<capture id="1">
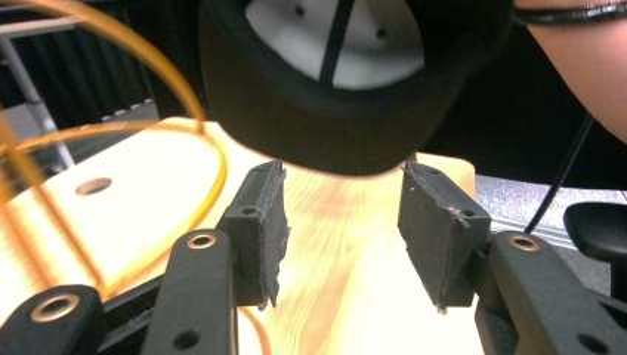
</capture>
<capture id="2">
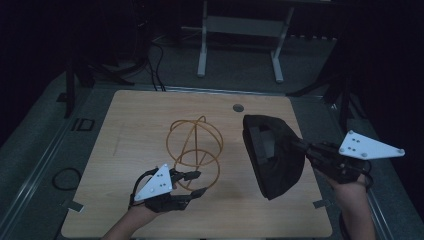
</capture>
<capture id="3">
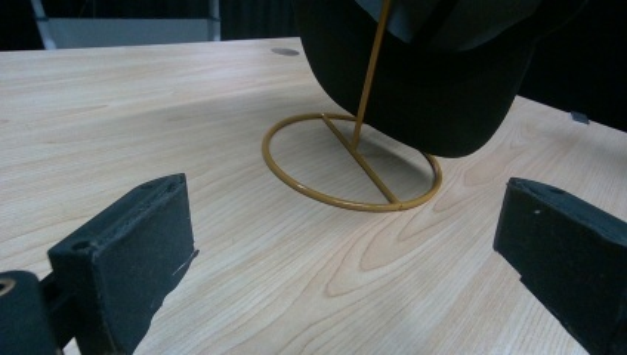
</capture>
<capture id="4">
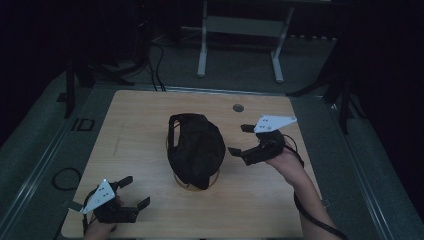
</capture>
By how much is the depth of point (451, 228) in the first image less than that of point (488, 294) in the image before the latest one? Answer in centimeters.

10.6

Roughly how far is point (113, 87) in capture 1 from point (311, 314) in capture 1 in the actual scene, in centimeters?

250.0

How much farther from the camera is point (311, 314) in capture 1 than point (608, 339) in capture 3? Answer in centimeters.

22.4

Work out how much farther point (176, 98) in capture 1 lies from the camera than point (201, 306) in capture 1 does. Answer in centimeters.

146.5

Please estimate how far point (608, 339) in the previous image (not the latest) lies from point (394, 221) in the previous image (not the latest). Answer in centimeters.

16.4

